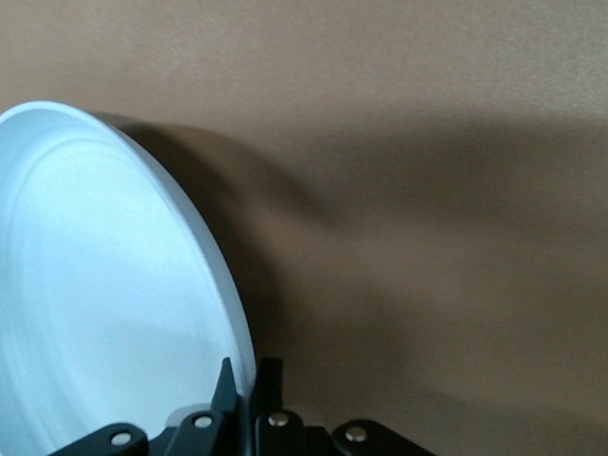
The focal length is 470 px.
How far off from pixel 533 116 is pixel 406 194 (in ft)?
0.13

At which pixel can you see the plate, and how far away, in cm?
(98,295), 20.9 cm

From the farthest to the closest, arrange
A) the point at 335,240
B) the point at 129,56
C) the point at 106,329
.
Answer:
the point at 106,329 → the point at 129,56 → the point at 335,240

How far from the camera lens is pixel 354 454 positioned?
105 millimetres

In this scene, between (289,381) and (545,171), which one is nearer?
(545,171)

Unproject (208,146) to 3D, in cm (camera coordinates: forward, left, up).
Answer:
(17.7, 3.7, 3.1)

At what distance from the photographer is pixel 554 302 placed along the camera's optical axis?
0.442 feet

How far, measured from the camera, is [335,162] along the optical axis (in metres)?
0.16

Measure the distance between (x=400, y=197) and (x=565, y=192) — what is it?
1.77 inches

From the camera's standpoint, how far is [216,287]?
137 millimetres

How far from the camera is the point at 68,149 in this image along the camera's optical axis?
0.19 meters

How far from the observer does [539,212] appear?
0.13m

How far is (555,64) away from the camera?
0.403 ft

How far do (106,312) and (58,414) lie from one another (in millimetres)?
70

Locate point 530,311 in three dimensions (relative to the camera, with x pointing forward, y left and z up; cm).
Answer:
(13.8, -6.5, -2.4)

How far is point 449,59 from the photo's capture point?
13.4cm

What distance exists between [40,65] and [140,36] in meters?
0.07

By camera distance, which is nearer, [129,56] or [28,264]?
[129,56]
